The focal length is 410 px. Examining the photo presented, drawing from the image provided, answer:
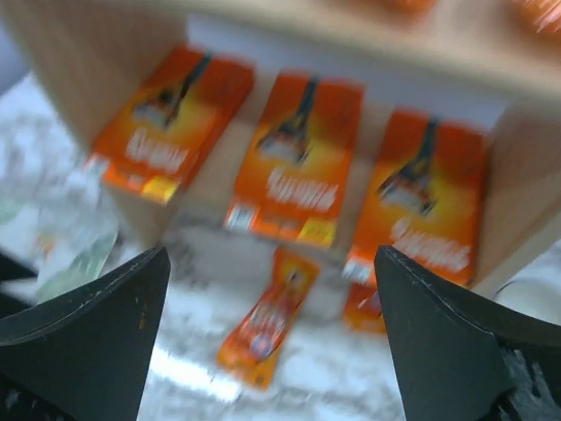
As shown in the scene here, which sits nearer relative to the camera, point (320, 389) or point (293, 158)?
point (293, 158)

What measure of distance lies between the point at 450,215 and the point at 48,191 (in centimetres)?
60.4

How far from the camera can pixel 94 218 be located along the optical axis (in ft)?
2.042

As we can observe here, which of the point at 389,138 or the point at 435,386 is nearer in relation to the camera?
the point at 435,386

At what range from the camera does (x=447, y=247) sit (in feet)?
1.119

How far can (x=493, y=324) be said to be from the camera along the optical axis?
75mm

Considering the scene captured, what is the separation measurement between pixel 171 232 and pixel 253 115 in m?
0.256

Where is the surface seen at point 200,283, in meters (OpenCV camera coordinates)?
(-0.113, 0.103, 0.574)

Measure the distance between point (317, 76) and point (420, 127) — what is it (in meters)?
0.129

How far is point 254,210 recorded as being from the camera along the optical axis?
369 millimetres

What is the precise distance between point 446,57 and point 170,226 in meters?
0.511

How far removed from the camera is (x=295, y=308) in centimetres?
53.6

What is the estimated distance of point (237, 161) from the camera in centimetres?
41.5

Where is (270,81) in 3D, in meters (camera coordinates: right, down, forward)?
(-0.012, -0.153, 0.478)

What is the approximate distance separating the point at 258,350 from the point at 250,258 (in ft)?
0.452

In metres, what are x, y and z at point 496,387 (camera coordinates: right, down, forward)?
(0.034, 0.028, 0.064)

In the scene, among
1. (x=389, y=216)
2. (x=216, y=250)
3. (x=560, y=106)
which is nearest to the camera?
(x=560, y=106)

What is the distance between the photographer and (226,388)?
1.650 ft

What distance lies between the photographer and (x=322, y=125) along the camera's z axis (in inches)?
16.33

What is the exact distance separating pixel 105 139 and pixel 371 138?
27.3 cm

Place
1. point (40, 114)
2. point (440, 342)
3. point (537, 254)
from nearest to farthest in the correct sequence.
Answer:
point (440, 342), point (537, 254), point (40, 114)

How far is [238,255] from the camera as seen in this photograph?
1.961 feet

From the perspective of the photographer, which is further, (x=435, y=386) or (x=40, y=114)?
(x=40, y=114)
